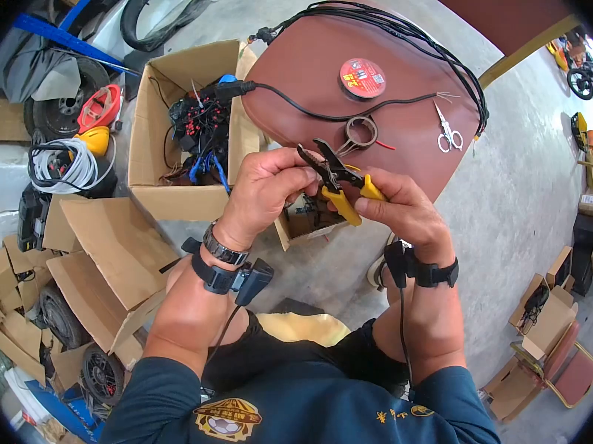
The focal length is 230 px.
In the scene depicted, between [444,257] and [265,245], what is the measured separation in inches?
25.09

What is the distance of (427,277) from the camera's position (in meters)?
0.259

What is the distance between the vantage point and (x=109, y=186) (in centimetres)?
79.0

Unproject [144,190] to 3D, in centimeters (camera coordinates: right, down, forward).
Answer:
(-40.0, -8.5, 50.2)

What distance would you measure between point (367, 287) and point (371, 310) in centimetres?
10.7

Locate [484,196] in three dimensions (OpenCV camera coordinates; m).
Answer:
(0.824, -0.118, 0.743)

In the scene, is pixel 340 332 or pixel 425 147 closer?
pixel 425 147

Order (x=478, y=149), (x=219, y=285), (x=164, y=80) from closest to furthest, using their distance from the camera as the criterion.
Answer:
(x=219, y=285)
(x=164, y=80)
(x=478, y=149)

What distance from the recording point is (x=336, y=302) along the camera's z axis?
83.3 centimetres

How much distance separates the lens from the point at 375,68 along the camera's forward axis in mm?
281

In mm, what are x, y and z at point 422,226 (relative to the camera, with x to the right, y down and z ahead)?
(139, 5, 225)

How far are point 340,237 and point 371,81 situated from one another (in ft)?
1.904

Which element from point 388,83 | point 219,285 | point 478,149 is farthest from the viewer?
point 478,149

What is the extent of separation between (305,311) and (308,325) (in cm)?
22.6

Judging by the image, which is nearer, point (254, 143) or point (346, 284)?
point (254, 143)

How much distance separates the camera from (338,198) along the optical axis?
0.895ft

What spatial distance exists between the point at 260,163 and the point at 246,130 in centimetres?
36.6

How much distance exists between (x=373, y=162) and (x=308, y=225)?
0.491 metres

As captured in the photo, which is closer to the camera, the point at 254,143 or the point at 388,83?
the point at 388,83

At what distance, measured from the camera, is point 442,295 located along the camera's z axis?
0.814ft

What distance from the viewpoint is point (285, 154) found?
0.227m

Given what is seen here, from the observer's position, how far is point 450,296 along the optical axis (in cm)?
24.4

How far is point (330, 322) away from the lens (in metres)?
0.580
